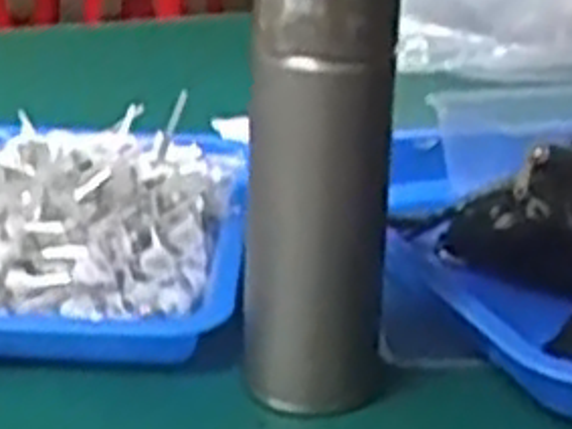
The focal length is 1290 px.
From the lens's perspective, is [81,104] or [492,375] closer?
[492,375]

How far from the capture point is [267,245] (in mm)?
608

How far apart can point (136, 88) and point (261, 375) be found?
12.77 inches

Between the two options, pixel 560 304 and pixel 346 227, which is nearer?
pixel 346 227

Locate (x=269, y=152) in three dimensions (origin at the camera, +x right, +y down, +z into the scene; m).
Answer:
(-0.008, -0.028, 0.593)

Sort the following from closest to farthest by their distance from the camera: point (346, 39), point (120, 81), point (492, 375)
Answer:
point (346, 39), point (492, 375), point (120, 81)

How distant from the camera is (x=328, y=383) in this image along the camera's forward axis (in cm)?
63.3

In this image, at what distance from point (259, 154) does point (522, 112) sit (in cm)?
43.6

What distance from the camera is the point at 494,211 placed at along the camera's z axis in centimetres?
72.1

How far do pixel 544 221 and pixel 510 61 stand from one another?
0.455 meters

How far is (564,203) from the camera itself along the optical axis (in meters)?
0.686

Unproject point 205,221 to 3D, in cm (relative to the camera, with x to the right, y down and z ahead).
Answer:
(-4.9, 0.4, 77.7)

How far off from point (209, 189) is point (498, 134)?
7.17 inches

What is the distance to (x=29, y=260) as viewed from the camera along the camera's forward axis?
0.701 m

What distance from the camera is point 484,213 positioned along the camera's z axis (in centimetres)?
72.7

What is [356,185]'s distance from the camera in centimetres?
58.9

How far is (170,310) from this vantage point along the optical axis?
2.279 feet

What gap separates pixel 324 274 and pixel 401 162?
32.7 centimetres

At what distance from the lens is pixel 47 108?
907mm

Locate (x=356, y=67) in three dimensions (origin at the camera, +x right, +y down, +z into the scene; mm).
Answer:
(31, -64, 561)

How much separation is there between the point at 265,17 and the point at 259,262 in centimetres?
11.9

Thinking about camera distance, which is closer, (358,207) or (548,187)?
(358,207)

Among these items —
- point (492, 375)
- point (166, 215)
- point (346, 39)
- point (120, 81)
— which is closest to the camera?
point (346, 39)
